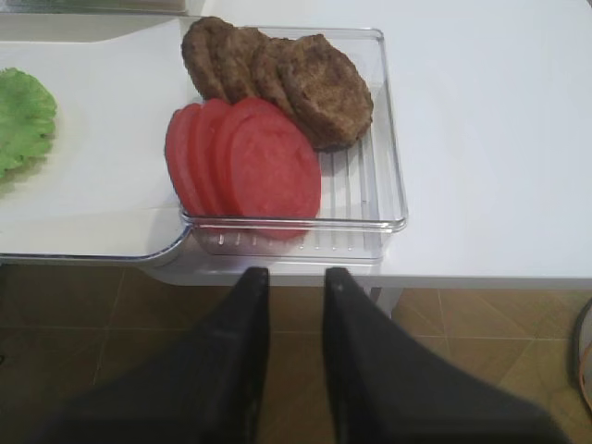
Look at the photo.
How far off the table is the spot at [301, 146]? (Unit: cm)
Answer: 3.2 centimetres
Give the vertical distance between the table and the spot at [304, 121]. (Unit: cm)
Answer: 4.1 centimetres
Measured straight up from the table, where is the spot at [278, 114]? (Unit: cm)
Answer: 5.2 centimetres
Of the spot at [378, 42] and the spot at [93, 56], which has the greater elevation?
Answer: The spot at [378, 42]
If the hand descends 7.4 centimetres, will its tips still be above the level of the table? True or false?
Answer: True
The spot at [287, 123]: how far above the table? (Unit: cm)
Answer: 4.8 centimetres
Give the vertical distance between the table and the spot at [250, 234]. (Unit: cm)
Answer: 2.9 centimetres
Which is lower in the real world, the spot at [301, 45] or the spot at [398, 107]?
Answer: The spot at [398, 107]
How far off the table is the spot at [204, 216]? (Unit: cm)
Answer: 4.8 centimetres
